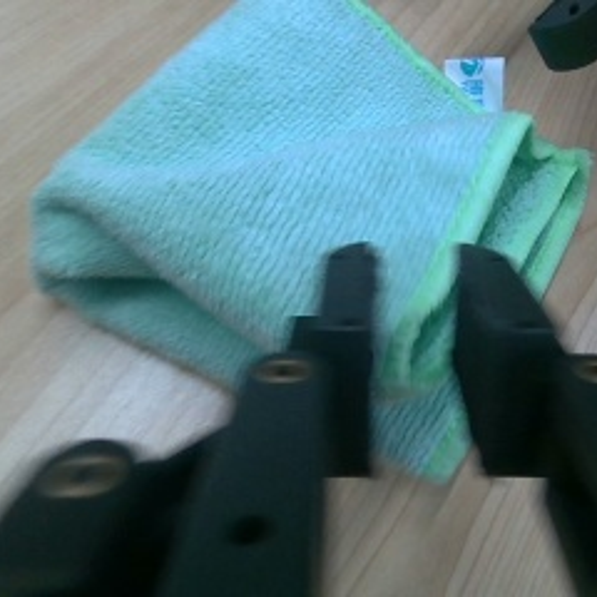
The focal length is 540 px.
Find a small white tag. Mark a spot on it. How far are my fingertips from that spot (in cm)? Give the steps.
Where the fingertips would meet: pixel (427, 329), depth ≈ 11.2 cm
Small white tag: pixel (476, 73), depth ≈ 17.9 cm
Forward = object depth − fingertip depth = 17.9 − 11.2 = 6.7 cm
Right of the fingertips ≈ 2.3 cm
Down from the fingertips ≈ -8.1 cm
Straight-line distance = √(forward² + right² + down²) = √(6.7² + 2.3² + (-8.1)²) = 10.8 cm
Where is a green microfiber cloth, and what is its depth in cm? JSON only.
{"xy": [299, 145], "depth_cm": 14.1}
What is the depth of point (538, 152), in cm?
16.2
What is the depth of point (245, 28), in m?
0.163
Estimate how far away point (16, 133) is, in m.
0.166
